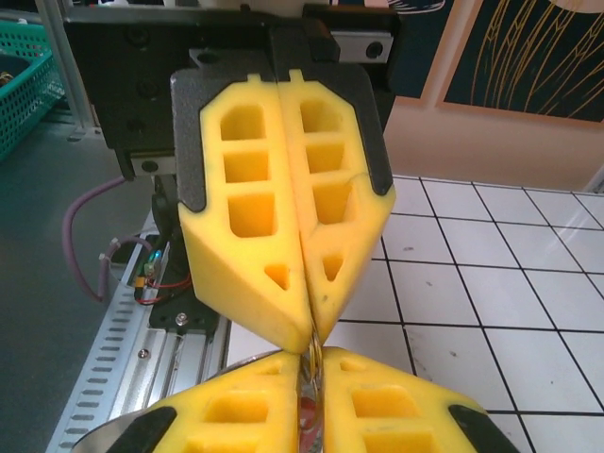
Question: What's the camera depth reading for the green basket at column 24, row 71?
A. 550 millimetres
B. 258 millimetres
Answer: A. 550 millimetres

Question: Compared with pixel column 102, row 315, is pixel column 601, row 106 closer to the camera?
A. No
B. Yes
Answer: A. No

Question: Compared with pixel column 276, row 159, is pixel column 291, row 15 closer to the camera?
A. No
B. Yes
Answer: A. No

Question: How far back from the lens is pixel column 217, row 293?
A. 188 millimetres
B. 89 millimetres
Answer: B. 89 millimetres

